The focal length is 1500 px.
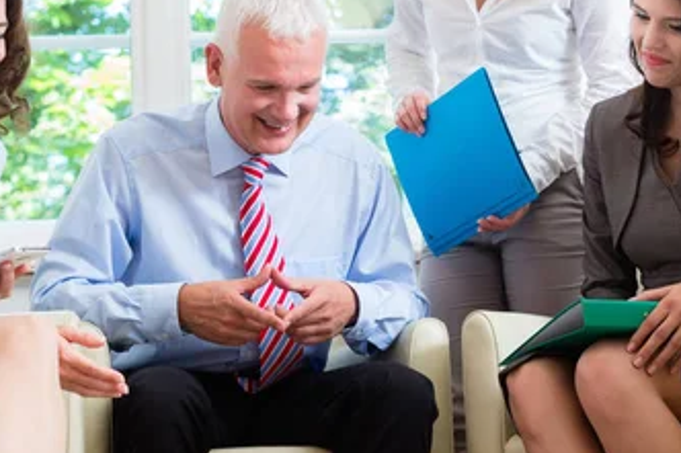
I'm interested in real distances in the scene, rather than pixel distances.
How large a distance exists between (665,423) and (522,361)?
24 centimetres

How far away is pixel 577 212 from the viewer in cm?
258

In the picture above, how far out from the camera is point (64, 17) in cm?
326

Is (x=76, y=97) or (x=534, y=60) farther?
(x=76, y=97)

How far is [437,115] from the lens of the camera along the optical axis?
2.47 meters

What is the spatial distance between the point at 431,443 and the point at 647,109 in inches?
24.7

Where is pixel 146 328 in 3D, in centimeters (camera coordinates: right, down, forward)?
(-28, 15, 218)

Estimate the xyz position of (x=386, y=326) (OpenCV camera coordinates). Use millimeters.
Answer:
(70, 151, 2269)

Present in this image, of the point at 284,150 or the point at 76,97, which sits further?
the point at 76,97

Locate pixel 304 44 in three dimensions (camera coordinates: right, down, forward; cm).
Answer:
(-5, -27, 223)

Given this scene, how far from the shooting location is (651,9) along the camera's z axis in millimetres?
2299

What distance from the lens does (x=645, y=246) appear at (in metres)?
2.29

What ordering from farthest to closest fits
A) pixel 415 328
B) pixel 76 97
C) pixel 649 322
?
pixel 76 97
pixel 415 328
pixel 649 322

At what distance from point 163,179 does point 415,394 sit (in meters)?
0.55

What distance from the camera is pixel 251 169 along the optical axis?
2.34 metres

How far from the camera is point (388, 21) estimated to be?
10.8ft

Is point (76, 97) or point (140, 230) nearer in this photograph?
point (140, 230)

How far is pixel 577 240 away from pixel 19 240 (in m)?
1.21

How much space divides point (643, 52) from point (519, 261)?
0.45 meters

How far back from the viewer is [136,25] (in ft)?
10.6

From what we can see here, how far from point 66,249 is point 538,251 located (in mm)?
801

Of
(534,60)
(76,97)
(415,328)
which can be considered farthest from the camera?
(76,97)

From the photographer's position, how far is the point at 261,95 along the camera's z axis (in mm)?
2240
